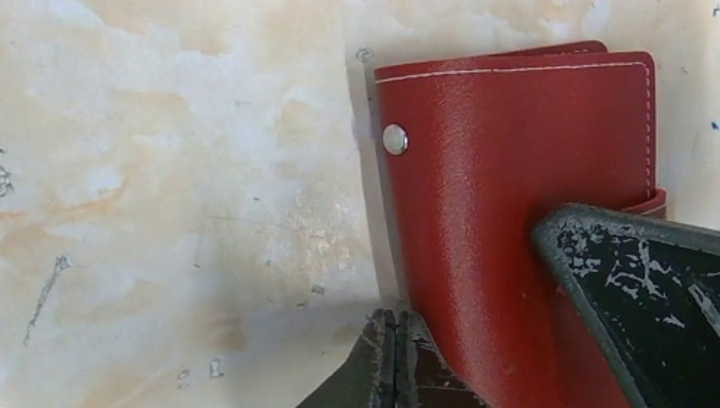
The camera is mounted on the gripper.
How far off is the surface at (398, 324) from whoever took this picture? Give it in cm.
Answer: 13.8 cm
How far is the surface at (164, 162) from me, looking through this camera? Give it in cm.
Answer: 13.1 cm
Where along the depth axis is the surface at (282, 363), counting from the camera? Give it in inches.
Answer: 5.6 in
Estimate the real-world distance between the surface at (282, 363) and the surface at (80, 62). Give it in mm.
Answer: 75 mm
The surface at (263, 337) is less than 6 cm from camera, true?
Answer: No
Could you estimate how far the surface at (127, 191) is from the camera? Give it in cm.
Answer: 12.9 cm
